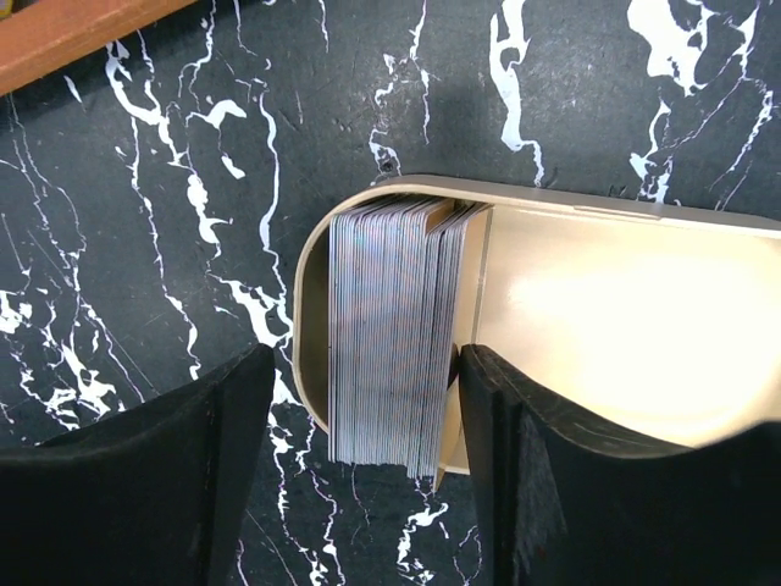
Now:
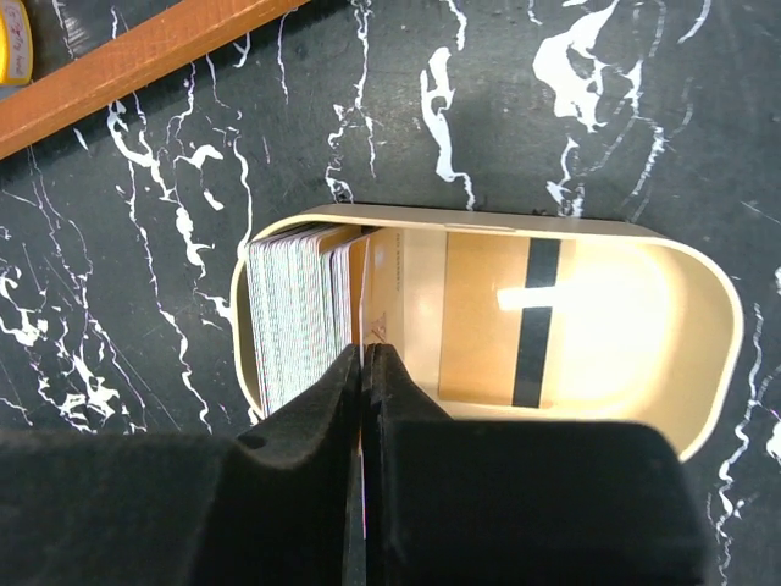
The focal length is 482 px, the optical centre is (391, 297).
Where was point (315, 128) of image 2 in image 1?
[359, 83]
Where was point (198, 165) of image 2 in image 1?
[216, 124]
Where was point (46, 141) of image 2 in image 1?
[31, 89]
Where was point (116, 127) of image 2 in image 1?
[117, 75]
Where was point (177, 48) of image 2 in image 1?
out of view
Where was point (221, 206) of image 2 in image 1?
[242, 174]
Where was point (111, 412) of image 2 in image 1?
[106, 409]
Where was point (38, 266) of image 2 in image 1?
[20, 241]
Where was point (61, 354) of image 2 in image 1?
[48, 343]
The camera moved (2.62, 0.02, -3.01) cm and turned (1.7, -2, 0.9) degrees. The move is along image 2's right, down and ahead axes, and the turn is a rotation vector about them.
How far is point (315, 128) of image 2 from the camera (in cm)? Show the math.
Match in image 1: (359, 83)
Lens distortion: small
Without the rotation = (359, 83) rotated by (-1.7, 2, -0.9) degrees = (373, 101)
Parallax in x = 373 - 315 = 58 px
Pixels from centre = 373 - 391 = -18 px
Depth = (focal length × move right - pixels from centre × move ahead) / parallax = (482 × 2.62 - (-18) × (-3.01)) / 58 = (1262.84 - 54.18) / 58 = 1208.66 / 58 = 20.8 cm
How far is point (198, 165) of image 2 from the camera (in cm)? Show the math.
Match in image 1: (216, 124)
Lens distortion: small
Without the rotation = (216, 124) rotated by (-1.7, 2, -0.9) degrees = (234, 144)
Parallax in x = 234 - 198 = 36 px
Pixels from centre = 234 - 391 = -157 px
Depth = (focal length × move right - pixels from centre × move ahead) / parallax = (482 × 2.62 - (-157) × (-3.01)) / 36 = (1262.84 - 472.57) / 36 = 790.27 / 36 = 22.0 cm
